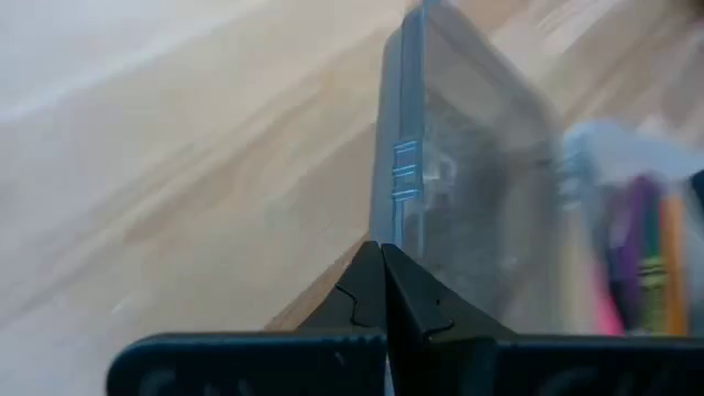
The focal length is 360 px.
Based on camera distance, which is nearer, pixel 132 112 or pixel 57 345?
pixel 57 345

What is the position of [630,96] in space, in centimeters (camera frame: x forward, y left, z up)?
(28.0, -21.9, 8.3)

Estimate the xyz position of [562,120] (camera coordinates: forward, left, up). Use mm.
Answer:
(245, -144, 56)

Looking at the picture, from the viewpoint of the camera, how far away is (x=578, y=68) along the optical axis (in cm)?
26.4

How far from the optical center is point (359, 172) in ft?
0.60

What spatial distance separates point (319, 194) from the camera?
173mm

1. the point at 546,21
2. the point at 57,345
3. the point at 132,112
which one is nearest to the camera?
the point at 57,345

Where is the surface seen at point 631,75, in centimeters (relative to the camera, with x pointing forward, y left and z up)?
(28.7, -22.6, 10.2)

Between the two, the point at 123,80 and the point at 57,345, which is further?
the point at 123,80

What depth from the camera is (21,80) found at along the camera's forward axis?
0.465 feet

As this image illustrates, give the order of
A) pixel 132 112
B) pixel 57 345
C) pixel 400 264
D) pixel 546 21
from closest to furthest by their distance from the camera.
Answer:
pixel 400 264 < pixel 57 345 < pixel 132 112 < pixel 546 21

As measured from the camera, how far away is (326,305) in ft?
0.22

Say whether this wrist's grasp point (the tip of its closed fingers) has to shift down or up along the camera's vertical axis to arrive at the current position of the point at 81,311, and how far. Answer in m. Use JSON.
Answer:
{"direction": "down", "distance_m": 0.023}

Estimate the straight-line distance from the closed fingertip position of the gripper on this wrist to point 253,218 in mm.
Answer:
77

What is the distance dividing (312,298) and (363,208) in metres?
0.05

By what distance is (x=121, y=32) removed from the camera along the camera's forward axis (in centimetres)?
15.9

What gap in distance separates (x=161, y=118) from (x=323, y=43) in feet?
0.30

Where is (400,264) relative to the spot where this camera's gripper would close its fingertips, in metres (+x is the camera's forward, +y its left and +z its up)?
(-0.021, -0.001, 0.003)

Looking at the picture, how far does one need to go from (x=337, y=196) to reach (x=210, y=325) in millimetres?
80

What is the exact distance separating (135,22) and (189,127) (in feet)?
0.18

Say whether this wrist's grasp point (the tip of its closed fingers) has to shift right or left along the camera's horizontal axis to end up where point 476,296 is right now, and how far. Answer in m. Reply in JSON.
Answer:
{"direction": "right", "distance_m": 0.055}

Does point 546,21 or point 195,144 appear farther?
point 546,21

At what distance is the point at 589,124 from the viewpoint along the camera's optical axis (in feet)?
0.83

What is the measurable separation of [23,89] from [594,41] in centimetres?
35.9

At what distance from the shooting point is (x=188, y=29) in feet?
0.55

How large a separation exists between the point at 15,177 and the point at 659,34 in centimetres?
46.0

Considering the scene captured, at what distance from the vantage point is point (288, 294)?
6.31 inches
